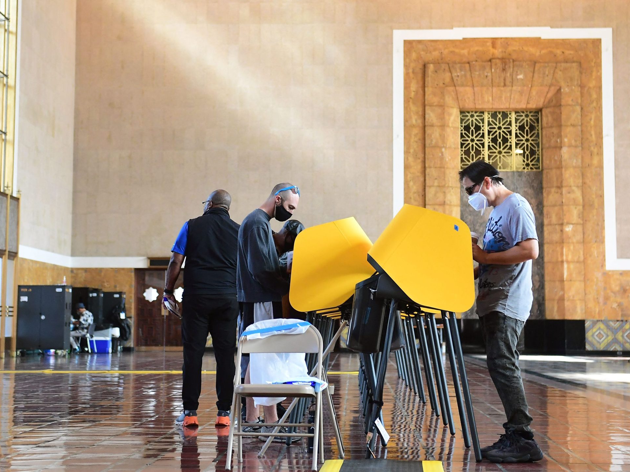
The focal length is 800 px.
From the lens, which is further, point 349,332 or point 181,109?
point 181,109

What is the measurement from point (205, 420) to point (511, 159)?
18494mm

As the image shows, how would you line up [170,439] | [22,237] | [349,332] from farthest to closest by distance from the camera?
[22,237]
[170,439]
[349,332]

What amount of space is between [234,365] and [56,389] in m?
4.06

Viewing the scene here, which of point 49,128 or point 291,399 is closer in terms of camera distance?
point 291,399

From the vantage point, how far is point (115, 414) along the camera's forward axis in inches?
255

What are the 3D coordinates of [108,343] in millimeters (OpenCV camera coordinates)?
(-5359, 2784, 20635)

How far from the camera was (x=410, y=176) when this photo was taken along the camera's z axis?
22.4 metres

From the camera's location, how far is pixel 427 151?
2238 centimetres

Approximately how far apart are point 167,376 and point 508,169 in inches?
571

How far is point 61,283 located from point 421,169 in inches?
410

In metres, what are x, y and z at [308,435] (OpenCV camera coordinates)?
(-0.03, 1.02, 4.09)

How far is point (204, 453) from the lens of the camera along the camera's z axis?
4521mm

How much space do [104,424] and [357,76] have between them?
58.5 ft

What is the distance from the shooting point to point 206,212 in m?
5.89

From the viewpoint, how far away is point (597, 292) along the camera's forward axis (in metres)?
21.9

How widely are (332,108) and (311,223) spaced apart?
10.8ft

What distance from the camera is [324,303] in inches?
182

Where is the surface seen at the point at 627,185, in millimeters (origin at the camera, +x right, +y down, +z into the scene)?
(8597, -1384, 21961)

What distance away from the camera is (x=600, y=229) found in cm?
2205

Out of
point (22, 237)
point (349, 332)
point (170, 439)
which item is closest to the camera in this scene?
point (349, 332)

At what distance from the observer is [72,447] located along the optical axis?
4724 mm

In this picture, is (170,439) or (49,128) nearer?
(170,439)
